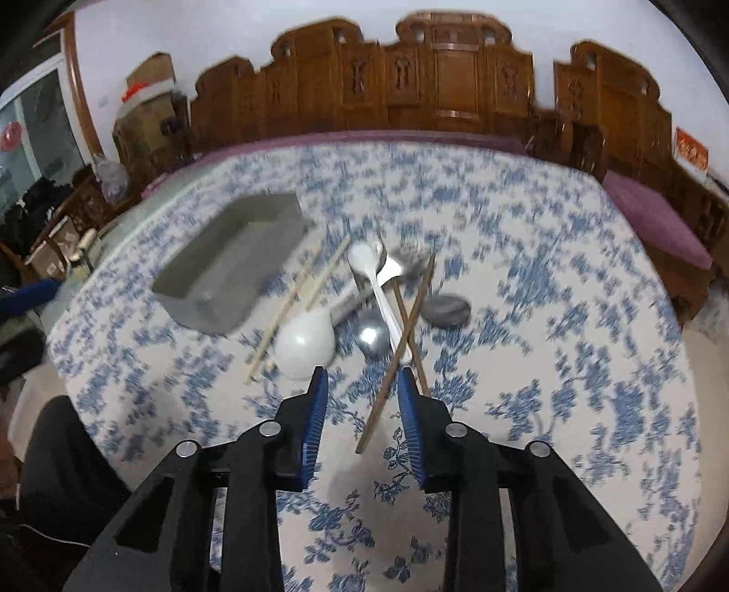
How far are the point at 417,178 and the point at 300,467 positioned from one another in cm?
48.7

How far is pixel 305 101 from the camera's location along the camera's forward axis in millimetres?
1161

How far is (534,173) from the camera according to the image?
0.46 metres

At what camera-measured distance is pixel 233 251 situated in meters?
0.37

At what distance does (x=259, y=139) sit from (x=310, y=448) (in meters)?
1.76

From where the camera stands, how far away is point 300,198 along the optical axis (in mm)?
455

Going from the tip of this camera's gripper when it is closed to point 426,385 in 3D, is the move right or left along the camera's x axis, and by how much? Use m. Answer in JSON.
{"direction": "right", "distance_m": 0.048}

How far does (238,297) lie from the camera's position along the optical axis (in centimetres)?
26.5

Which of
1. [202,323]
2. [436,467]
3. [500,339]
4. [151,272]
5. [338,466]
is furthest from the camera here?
[151,272]

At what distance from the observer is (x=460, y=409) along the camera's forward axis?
192 millimetres

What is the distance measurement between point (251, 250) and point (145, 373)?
0.626ft

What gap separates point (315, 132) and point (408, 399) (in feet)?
4.96

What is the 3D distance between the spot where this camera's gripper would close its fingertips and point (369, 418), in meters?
0.08

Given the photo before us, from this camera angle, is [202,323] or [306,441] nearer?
[306,441]

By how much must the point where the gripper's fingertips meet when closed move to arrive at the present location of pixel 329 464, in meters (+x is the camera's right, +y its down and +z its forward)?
(-0.025, 0.075, 0.047)

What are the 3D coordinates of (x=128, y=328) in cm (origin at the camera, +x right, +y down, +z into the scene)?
(-33.4, 3.0, 29.7)

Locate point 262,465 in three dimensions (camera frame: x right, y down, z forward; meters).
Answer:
(-0.026, 0.041, 0.062)

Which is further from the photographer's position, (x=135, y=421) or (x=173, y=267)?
(x=173, y=267)

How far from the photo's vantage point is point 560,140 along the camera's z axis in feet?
1.62

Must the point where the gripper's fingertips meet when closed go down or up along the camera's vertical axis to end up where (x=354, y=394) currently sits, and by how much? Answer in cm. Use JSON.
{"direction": "down", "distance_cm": 3.1}

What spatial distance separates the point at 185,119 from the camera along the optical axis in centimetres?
140.2

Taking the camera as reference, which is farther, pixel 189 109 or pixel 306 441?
pixel 189 109

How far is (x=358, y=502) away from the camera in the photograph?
156 mm

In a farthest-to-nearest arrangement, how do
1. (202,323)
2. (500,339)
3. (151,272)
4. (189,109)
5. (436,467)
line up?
(189,109) → (151,272) → (202,323) → (500,339) → (436,467)

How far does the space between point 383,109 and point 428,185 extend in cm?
96.0

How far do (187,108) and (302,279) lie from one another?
2.19m

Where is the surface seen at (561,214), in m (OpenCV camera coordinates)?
(0.320, -0.150, 0.351)
